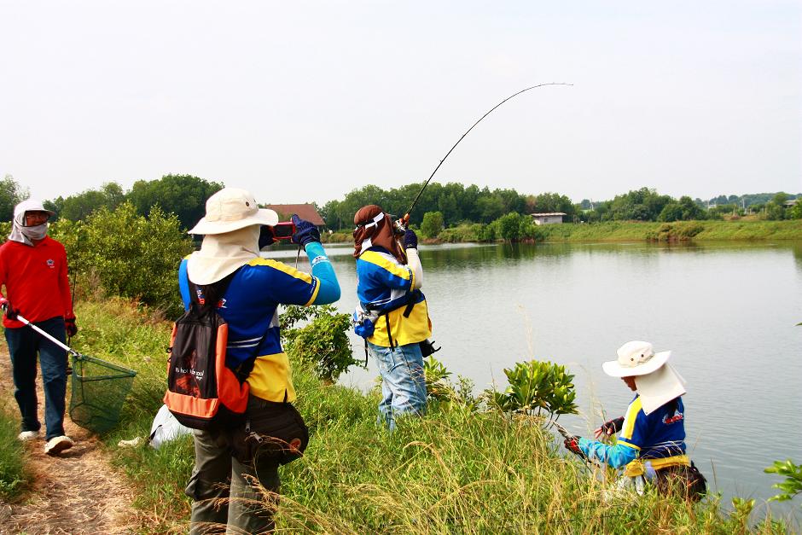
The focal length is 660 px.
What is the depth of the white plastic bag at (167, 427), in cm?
439.8
